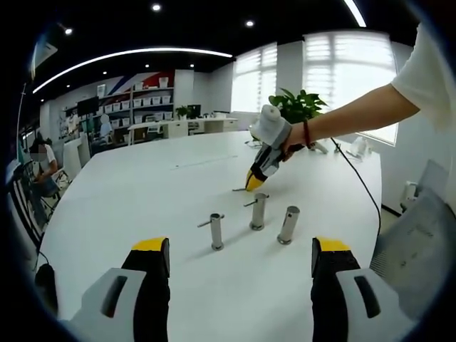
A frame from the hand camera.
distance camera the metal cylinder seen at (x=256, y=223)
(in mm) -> Maybe 247 mm.
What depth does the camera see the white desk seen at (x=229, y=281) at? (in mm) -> About 157 mm from the camera.
